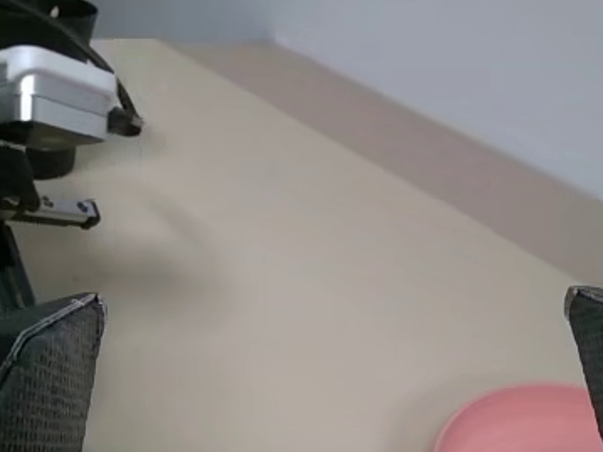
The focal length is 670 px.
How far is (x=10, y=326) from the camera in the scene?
0.248 ft

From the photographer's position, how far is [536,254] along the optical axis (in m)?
0.559

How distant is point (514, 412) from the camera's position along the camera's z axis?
0.346 m

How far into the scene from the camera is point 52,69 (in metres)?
0.238

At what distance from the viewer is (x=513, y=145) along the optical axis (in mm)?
742

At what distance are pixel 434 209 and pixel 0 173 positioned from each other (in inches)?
16.12

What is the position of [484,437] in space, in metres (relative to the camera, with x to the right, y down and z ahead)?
(0.092, 0.107, 0.330)

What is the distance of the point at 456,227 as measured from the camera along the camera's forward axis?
0.573 m

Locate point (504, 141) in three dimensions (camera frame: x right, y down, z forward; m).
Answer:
(0.223, -0.091, 0.750)

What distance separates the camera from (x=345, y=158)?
2.180ft

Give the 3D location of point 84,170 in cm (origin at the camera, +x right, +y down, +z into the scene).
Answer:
(-17.2, -4.4, 52.1)

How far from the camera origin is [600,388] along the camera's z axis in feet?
0.299

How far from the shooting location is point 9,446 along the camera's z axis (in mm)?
64
